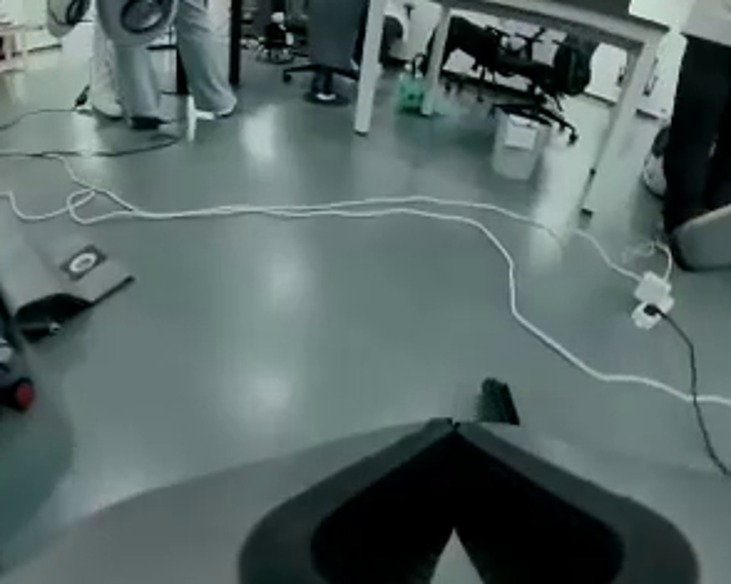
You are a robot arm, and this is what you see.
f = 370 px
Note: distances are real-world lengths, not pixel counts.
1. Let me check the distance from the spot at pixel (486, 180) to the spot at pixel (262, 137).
98 cm
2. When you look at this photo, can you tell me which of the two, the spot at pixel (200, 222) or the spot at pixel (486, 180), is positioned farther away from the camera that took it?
The spot at pixel (486, 180)
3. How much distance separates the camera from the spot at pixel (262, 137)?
156 cm
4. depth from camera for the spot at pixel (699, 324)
77 cm
